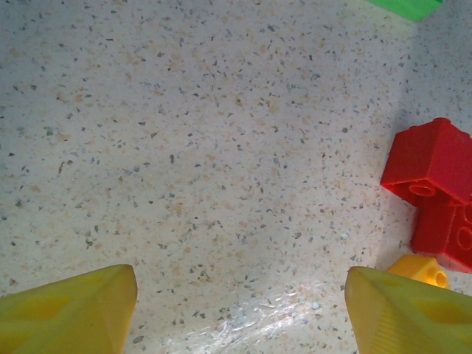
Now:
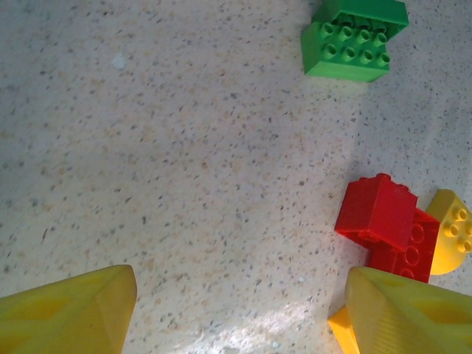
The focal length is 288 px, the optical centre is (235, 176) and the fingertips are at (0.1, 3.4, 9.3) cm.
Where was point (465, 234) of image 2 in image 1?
out of view
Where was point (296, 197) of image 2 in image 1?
[339, 144]
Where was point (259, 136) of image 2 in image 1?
[299, 75]
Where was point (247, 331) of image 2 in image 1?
[285, 289]
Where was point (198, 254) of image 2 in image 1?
[231, 200]
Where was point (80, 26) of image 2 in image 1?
out of view
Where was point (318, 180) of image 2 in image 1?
[363, 128]
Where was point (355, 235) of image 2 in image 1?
[406, 189]
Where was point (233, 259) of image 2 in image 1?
[270, 209]
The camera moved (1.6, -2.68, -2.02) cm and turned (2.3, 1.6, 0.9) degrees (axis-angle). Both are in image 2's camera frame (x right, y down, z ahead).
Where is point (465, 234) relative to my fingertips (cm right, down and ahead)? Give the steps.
In image 1: out of view, so can't triangulate
Depth by eye: about 21.0 cm
Right of the camera: about 17.0 cm
Down from the camera: about 4.3 cm
From the fingertips = (right, down, depth) - fingertips = (17.0, 4.3, 21.0) - (0.1, 3.4, 9.3) = (16.9, 0.9, 11.7) cm
Between the fingers? no
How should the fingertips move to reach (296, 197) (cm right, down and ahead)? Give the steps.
In image 1: (339, 144)
Lens distortion: small
Without the rotation = (339, 144) rotated by (-2.3, -1.6, -0.9) degrees = (329, 154)
Parallax in y = 154 - 197 = -43 px
Pixels from centre = 154 - 176 = -22 px
Depth = (focal length * move down - pixels from centre * move ahead) / parallax = (288 * (-2.68) - (-22) * (-2.02)) / (-43) = (-771.84 - 44.44) / (-43) = -816.28 / (-43) = 19.0 cm
Right of the camera = (x - centre x) * depth / focal length = (296 - 235) * 19.0 / 288 = 4.0 cm
Down from the camera = (y - centre y) * depth / focal length = (197 - 176) * 19.0 / 288 = 1.4 cm
From the fingertips = (right, down, depth) - fingertips = (4.0, 1.4, 19.0) - (0.1, 3.4, 9.3) = (3.9, -2.0, 9.7) cm
Between the fingers? no
